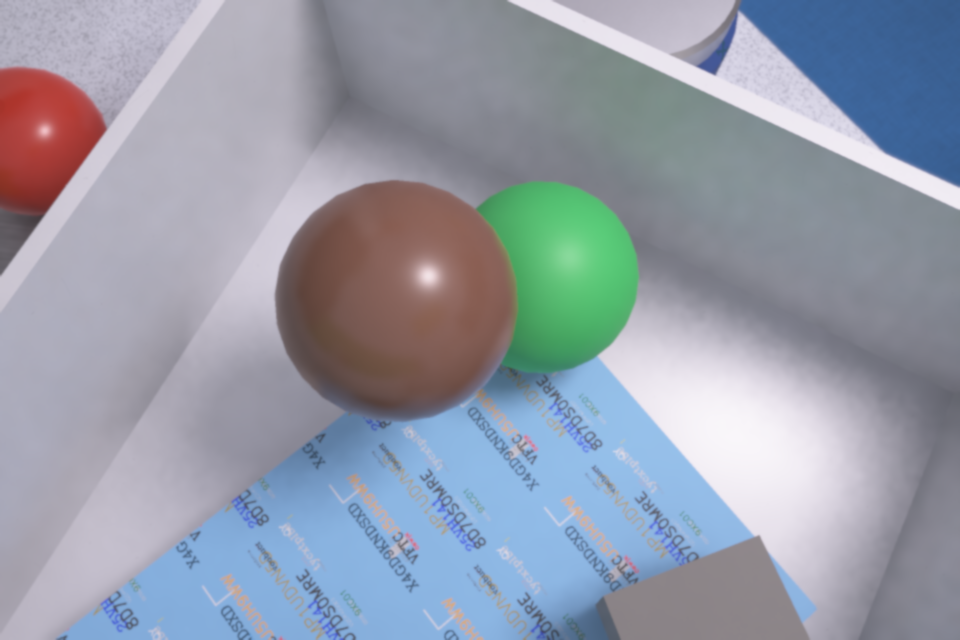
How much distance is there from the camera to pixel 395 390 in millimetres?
216

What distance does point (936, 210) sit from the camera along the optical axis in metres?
0.242

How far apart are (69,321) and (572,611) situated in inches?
7.61

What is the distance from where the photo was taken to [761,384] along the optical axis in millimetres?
342

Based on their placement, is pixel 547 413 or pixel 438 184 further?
pixel 438 184

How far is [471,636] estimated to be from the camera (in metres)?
0.291

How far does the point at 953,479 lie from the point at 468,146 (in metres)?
0.231

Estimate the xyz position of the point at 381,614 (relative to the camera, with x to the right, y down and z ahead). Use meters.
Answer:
(-0.035, 0.104, 0.293)

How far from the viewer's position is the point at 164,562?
298 mm

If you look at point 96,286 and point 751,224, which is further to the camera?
point 751,224

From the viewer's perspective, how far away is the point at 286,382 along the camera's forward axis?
13.46 inches

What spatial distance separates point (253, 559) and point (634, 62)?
212 millimetres

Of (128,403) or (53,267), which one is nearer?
(53,267)

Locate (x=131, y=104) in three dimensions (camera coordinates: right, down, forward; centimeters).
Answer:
(-10.2, -6.3, 24.5)

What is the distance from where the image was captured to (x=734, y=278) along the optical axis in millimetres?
348

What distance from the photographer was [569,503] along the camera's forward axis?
304 millimetres

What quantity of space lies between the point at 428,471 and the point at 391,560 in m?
0.034

